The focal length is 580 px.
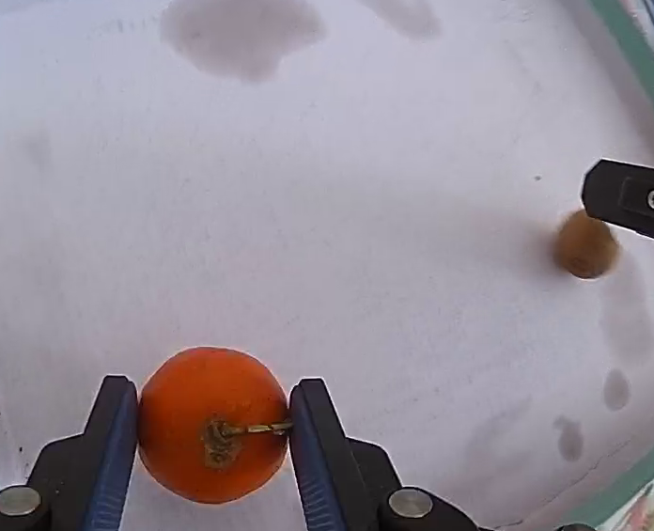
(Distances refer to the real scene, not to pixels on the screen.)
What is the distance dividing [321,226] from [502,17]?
141 millimetres

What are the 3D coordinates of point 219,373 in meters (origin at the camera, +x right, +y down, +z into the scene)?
(-0.022, 0.022, 0.115)

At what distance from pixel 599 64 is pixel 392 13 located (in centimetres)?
11.2

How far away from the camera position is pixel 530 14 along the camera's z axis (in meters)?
0.241

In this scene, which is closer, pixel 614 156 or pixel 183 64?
pixel 183 64

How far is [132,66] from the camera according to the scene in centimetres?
17.2

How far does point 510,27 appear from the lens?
23.3cm

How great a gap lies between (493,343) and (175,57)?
0.457 feet

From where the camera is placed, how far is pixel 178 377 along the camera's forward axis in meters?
0.113

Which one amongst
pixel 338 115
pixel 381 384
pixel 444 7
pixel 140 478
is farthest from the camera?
pixel 444 7

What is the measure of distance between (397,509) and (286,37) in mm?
165

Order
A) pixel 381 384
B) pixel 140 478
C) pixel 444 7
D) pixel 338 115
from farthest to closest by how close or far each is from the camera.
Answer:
pixel 444 7 → pixel 338 115 → pixel 381 384 → pixel 140 478

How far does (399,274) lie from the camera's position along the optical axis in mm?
177

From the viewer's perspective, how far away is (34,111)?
0.157 m

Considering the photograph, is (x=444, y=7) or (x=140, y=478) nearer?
(x=140, y=478)

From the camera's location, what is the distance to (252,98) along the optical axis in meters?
0.181

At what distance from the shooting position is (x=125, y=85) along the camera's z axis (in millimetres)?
169

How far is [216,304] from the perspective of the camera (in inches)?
6.18

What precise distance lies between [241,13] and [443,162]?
0.088 m

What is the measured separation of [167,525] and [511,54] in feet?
0.713

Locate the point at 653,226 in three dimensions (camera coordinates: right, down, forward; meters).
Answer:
(0.094, -0.010, 0.146)

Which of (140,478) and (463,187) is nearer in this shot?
(140,478)

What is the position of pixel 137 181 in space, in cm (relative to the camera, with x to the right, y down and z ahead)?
(-5.5, -2.4, 16.1)
